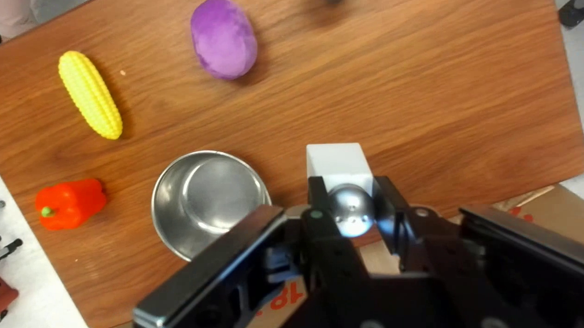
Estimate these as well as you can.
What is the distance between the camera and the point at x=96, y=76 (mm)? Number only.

339

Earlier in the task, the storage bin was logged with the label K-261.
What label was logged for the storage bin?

The storage bin was logged with the label K-261.

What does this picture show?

It shows a dark gripper above a wooden table with toy vegetables, a metal bowl and a white block-like object.

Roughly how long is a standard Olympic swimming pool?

50 metres

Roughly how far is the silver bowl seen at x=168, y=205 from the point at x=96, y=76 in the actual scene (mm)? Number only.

148

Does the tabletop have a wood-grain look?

Yes, it does.

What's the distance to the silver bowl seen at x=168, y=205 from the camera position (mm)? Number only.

366

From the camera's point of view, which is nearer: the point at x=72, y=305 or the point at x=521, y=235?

point at x=521, y=235

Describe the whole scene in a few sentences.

A wooden table holds a shiny metal bowl, a yellow toy corn cob, a red toy pepper and a rounded purple object. A dark gripper reaches in from the bottom of the view, with a white block-like object at its tips. Some brown cardboard is visible near the lower edge.

